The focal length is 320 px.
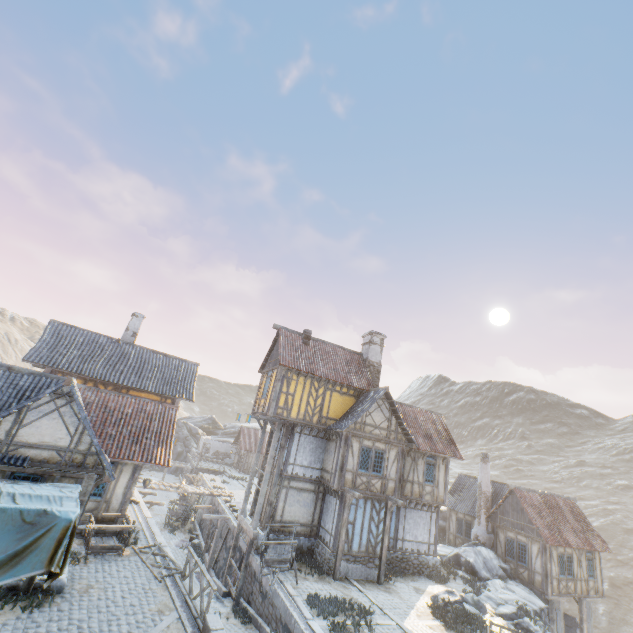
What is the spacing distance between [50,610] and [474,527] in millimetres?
27516

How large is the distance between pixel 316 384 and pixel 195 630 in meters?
12.3

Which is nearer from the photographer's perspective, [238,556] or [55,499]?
[55,499]

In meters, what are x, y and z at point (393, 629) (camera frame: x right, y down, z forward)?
(3.02, 12.38, 12.45)

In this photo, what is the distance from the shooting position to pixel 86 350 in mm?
21458

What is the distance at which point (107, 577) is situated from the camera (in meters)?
11.8

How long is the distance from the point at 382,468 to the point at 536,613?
10.8 meters

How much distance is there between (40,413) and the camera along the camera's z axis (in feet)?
36.8

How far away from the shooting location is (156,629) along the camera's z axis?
9.56 metres

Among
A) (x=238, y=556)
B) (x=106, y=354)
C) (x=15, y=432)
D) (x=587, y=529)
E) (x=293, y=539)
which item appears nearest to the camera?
(x=15, y=432)

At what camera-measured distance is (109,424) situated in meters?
16.9

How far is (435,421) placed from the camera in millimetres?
23844

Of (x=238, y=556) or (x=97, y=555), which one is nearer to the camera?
(x=97, y=555)

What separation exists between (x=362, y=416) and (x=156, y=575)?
11.9 metres

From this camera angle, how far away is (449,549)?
25276mm

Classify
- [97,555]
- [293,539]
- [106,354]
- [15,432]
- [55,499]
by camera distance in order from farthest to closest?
[106,354], [293,539], [97,555], [15,432], [55,499]

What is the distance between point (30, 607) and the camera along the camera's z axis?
9.36 meters

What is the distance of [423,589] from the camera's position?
17128 millimetres

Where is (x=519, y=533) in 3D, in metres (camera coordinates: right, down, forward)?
(14.80, 15.98, 23.12)

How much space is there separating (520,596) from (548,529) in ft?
19.7

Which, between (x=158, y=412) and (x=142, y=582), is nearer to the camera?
(x=142, y=582)

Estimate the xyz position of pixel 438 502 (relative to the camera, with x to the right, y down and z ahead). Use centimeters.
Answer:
(786, 1212, 2047)

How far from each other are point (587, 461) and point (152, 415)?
97.5 meters
